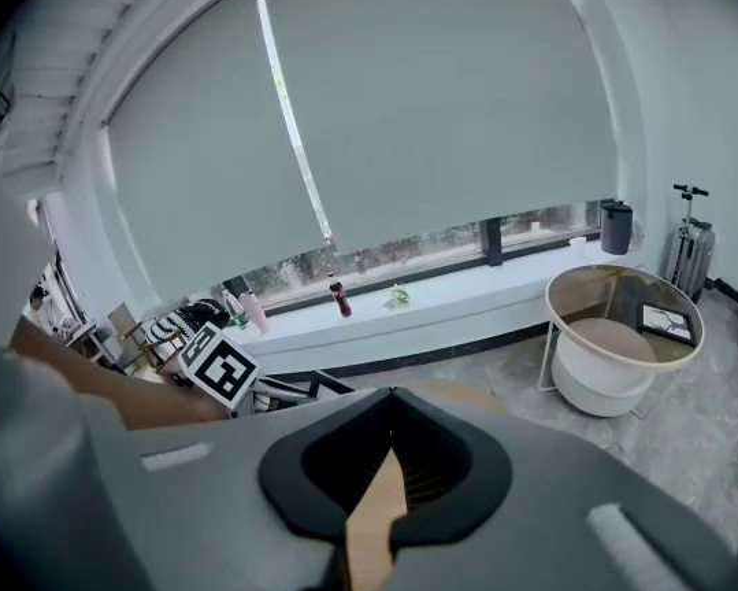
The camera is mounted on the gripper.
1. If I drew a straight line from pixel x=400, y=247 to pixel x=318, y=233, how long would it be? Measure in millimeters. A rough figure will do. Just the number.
453
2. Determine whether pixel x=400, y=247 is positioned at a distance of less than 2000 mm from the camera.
yes
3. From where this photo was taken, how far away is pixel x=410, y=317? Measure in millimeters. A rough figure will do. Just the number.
913
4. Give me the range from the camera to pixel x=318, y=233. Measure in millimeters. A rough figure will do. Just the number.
960
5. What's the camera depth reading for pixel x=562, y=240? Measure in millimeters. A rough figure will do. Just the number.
855
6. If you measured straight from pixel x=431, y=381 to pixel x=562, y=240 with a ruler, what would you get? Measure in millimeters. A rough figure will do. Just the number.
1139
